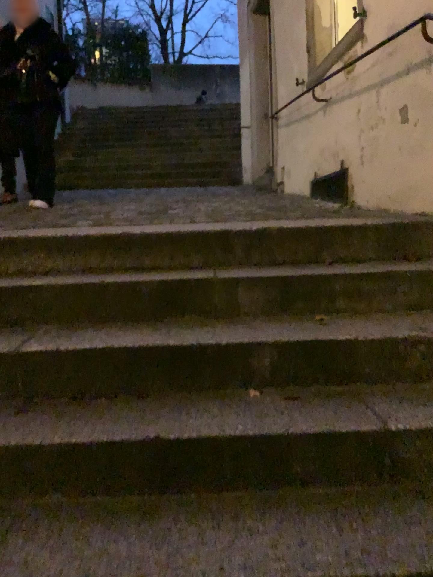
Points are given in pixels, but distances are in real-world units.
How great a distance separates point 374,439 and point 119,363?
0.78 metres

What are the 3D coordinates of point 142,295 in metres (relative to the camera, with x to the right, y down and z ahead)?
(-0.27, 0.05, 1.80)

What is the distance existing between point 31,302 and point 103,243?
0.43 metres

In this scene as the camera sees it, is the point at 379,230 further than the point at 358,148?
No

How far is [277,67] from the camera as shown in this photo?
469cm

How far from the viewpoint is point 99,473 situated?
1.25m

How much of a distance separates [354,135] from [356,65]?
0.42 m

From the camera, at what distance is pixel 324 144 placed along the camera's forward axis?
362 cm

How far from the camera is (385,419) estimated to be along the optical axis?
1.29 meters

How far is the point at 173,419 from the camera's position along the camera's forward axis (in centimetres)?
130

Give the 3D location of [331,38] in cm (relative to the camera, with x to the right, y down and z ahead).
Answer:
(92, -195, 385)

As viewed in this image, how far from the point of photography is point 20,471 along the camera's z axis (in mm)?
1249

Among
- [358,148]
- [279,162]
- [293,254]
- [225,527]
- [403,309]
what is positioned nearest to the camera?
[225,527]

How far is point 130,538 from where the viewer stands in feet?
3.49

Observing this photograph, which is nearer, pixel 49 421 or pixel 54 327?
pixel 49 421

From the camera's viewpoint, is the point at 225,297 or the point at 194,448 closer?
the point at 194,448

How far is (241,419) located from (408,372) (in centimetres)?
58

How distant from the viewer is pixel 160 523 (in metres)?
1.12

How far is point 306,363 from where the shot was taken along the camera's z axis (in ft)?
4.99

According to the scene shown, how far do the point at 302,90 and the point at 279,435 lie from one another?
362cm

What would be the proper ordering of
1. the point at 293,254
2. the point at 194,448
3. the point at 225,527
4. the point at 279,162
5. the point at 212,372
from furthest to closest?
the point at 279,162 > the point at 293,254 > the point at 212,372 > the point at 194,448 > the point at 225,527

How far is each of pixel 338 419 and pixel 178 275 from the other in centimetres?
82

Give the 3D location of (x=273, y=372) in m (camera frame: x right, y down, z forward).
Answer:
(0.18, 0.28, 1.52)
